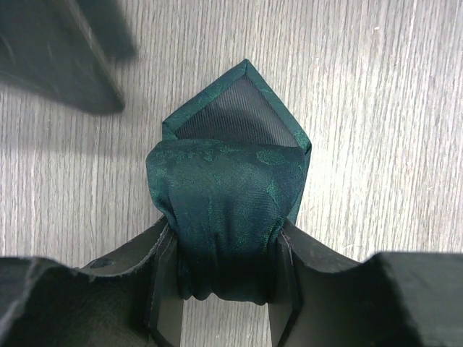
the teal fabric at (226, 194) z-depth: 10.4 centimeters
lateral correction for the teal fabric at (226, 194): right: 0.1 centimeters
